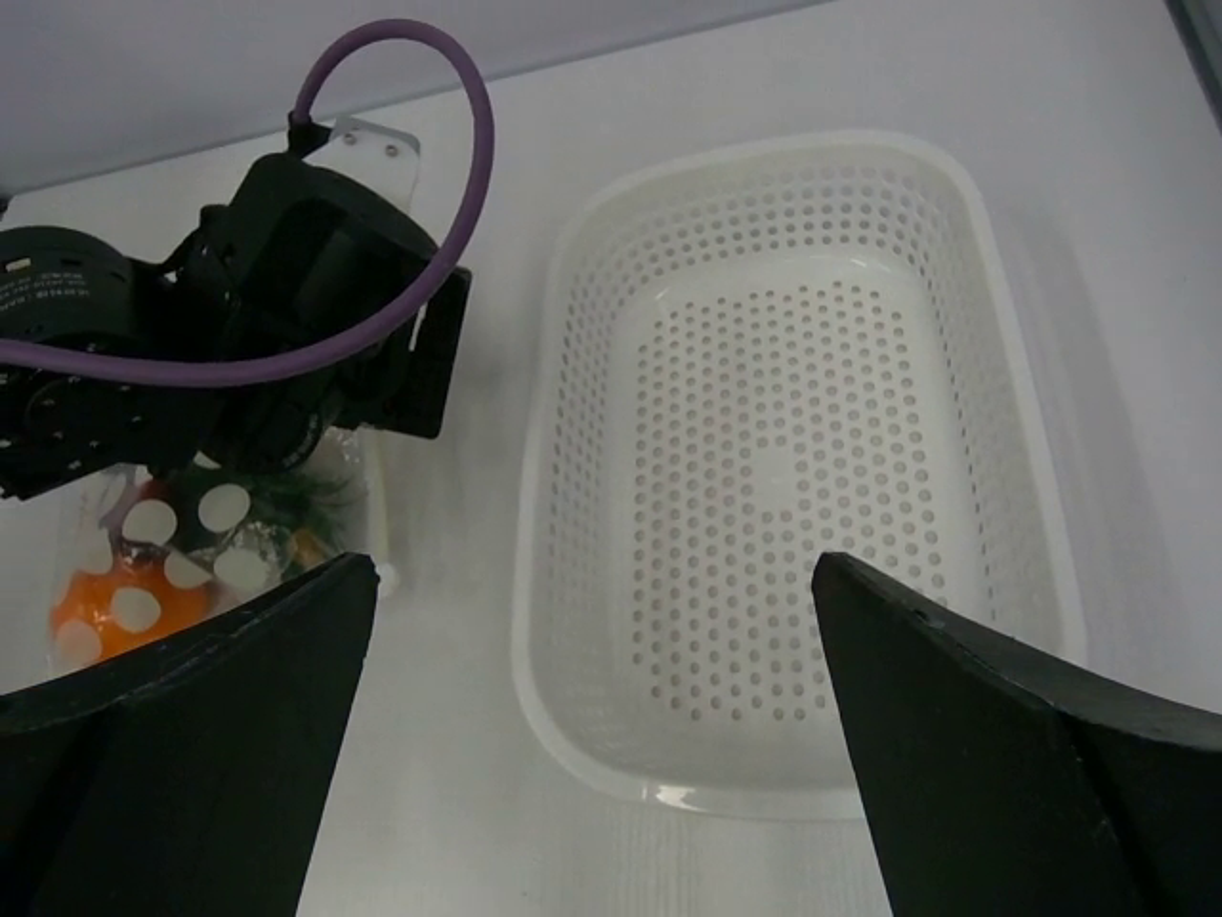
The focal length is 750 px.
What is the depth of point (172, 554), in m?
0.432
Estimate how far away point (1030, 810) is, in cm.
7.4
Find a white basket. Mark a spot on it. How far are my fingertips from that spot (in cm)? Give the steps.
Where the fingertips would meet: pixel (592, 566), depth: about 14.9 cm
White basket: pixel (783, 367), depth: about 46.2 cm
Forward = object depth - fingertip depth = 46.2 - 14.9 = 31.3 cm
Right of the fingertips: about 11.0 cm
Down from the fingertips: about -8.0 cm
Distance = sqrt(forward^2 + right^2 + down^2) = sqrt(31.3^2 + 11.0^2 + (-8.0)^2) = 34.1 cm
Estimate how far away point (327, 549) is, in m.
0.471
